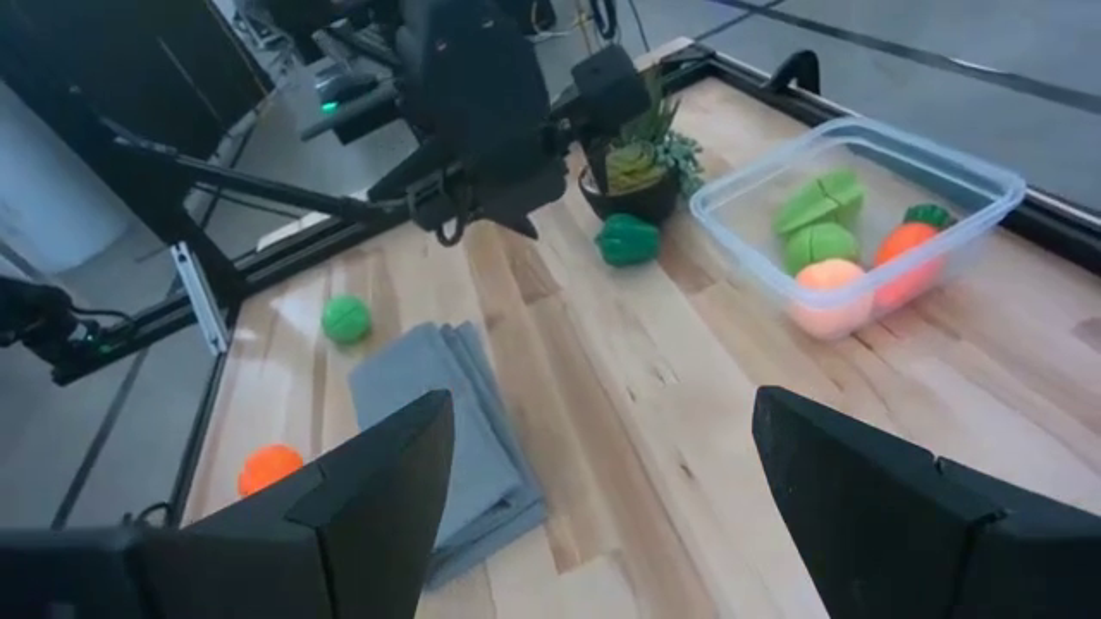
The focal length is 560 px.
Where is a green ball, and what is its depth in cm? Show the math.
Location: (346, 318)
Opposite edges: (322, 319), (370, 319)
Span in the image = 370 - 322 = 48 px
Actual span ≈ 4.9 cm
Depth = focal length × actual span / span in the image = 560 × 4.9 / 48 = 57.2 cm
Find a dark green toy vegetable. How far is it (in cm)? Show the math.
Location: (628, 239)
Opposite edges: (596, 239), (659, 239)
Span in the image = 659 - 596 = 63 px
Actual span ≈ 5.9 cm
Depth = focal length × actual span / span in the image = 560 × 5.9 / 63 = 52.4 cm
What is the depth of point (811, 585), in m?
0.30
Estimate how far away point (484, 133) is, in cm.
28.2
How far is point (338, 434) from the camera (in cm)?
51.1
